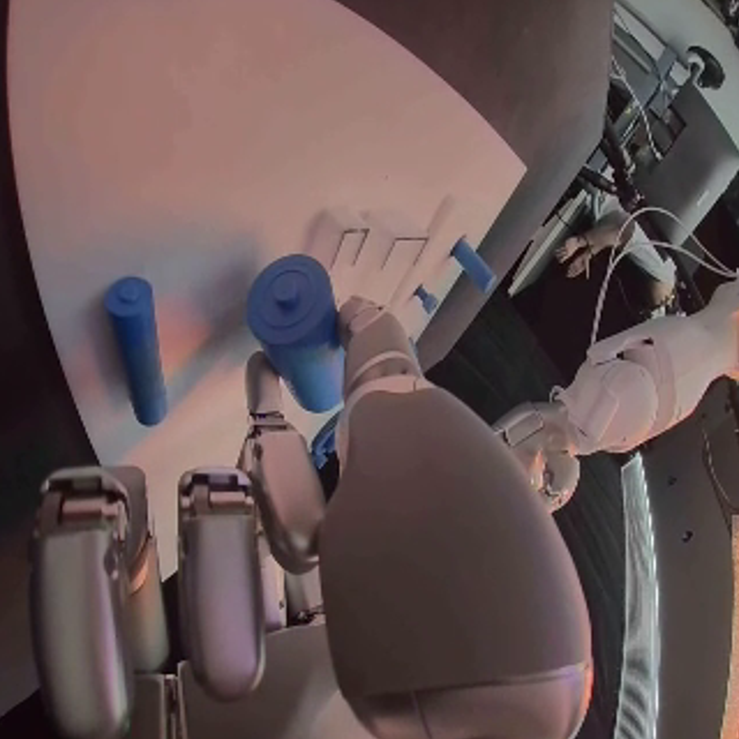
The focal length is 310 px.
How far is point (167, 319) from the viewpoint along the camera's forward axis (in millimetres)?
99

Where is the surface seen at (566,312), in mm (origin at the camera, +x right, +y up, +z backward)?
(1663, 436, -2373)

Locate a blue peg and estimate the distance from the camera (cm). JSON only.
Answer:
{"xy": [135, 345], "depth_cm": 7.5}

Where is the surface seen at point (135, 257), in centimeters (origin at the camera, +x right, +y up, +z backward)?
(-6.8, 3.0, -7.5)

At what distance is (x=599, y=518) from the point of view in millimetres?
1829

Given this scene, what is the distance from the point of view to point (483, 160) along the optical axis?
0.694ft

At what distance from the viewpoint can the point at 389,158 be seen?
139 mm

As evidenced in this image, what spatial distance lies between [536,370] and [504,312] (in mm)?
442

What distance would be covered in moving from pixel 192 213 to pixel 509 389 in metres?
2.002

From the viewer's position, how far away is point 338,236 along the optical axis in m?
0.131

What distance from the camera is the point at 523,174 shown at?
302mm

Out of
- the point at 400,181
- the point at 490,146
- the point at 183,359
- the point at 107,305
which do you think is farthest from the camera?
the point at 490,146

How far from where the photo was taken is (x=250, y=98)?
7.5 cm

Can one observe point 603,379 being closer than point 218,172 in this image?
No

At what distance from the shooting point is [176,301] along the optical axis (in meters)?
0.098

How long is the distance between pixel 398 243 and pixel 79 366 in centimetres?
14.5

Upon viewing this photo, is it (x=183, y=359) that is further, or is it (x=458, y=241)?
(x=458, y=241)

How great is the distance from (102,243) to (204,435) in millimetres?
119
